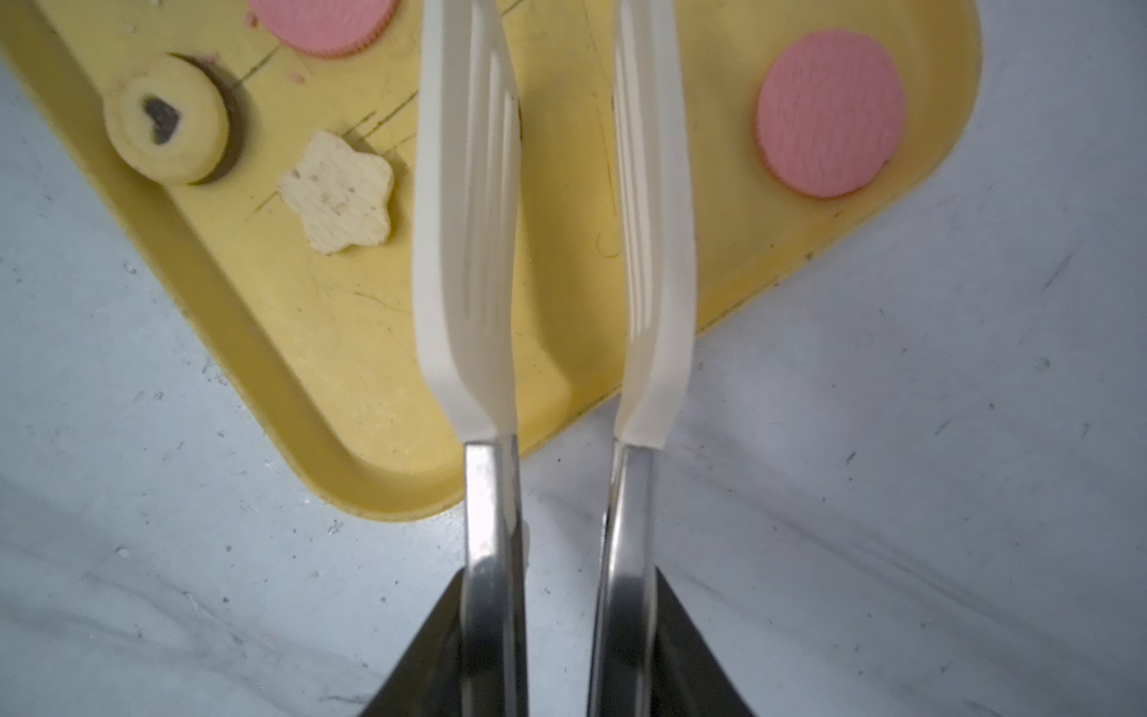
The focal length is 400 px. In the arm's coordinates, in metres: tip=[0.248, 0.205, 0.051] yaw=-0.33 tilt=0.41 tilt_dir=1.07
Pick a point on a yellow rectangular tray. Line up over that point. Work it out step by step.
Yellow rectangular tray: pixel (300, 319)
Going straight down, the gripper lands at: (552, 514)
Offset right in the picture: about -0.076 m
Offset up in the picture: about 0.059 m
Picture right, in the arm's axes = (cos(yaw), sin(yaw)) = (cos(-0.33), sin(-0.33)) = (0.946, -0.324)
Picture up, in the arm's axes = (-sin(yaw), cos(yaw)) = (0.324, 0.946)
Move = offset right * picture right + offset up * picture up = -0.076 * (0.946, -0.324) + 0.059 * (0.324, 0.946) = (-0.053, 0.080) m
New position = tip + move = (0.248, 0.205) + (-0.053, 0.080) = (0.195, 0.285) m
Distance to move = sqrt((-0.053)^2 + 0.080^2) = 0.096 m
Lined up before the move (within 0.02 m)? 0.096 >= 0.02, so no
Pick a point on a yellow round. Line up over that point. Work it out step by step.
Yellow round: pixel (165, 110)
Going straight down, the gripper lands at: (552, 514)
Offset right in the picture: about -0.105 m
Offset up in the picture: about 0.111 m
Picture right, in the arm's axes = (cos(yaw), sin(yaw)) = (cos(-0.33), sin(-0.33)) = (0.946, -0.324)
Picture up, in the arm's axes = (-sin(yaw), cos(yaw)) = (0.324, 0.946)
Move = offset right * picture right + offset up * picture up = -0.105 * (0.946, -0.324) + 0.111 * (0.324, 0.946) = (-0.063, 0.139) m
New position = tip + move = (0.248, 0.205) + (-0.063, 0.139) = (0.185, 0.344) m
Distance to move = sqrt((-0.063)^2 + 0.139^2) = 0.153 m
Lined up before the move (within 0.02 m)? 0.153 >= 0.02, so no
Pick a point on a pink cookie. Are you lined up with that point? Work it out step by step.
Pink cookie: pixel (830, 103)
Going straight down, the gripper lands at: (552, 514)
Offset right in the picture: about 0.081 m
Offset up in the picture: about 0.121 m
Picture right, in the arm's axes = (cos(yaw), sin(yaw)) = (cos(-0.33), sin(-0.33)) = (0.946, -0.324)
Picture up, in the arm's axes = (-sin(yaw), cos(yaw)) = (0.324, 0.946)
Move = offset right * picture right + offset up * picture up = 0.081 * (0.946, -0.324) + 0.121 * (0.324, 0.946) = (0.116, 0.088) m
New position = tip + move = (0.248, 0.205) + (0.116, 0.088) = (0.364, 0.293) m
Distance to move = sqrt(0.116^2 + 0.088^2) = 0.146 m
Lined up (within 0.02 m)? 0.146 >= 0.02, so no
